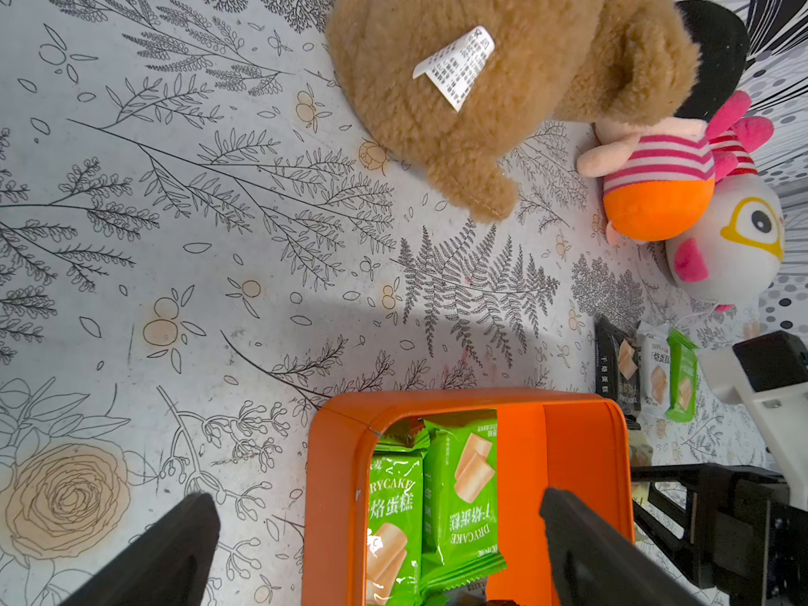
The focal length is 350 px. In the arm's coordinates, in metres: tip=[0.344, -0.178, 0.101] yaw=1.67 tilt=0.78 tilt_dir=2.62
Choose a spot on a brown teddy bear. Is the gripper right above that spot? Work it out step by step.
Brown teddy bear: pixel (565, 62)
Going straight down, the gripper lands at: (279, 441)
Error right in the picture ≈ 0.091 m
Error up in the picture ≈ 0.157 m
Picture right, in the arm's axes = (cos(yaw), sin(yaw)) = (cos(1.67), sin(1.67)) = (-0.099, 0.995)
Picture up, in the arm's axes = (-sin(yaw), cos(yaw)) = (-0.995, -0.099)
Move = error right × picture right + error up × picture up = 0.091 × (-0.099, 0.995) + 0.157 × (-0.995, -0.099) = (-0.165, 0.075) m
Goal = tip + move = (0.344, -0.178) + (-0.165, 0.075) = (0.179, -0.103) m
Length of the move = √((-0.165)² + 0.075²) = 0.181 m
Lined up (within 0.02 m)? 0.181 ≥ 0.02, so no
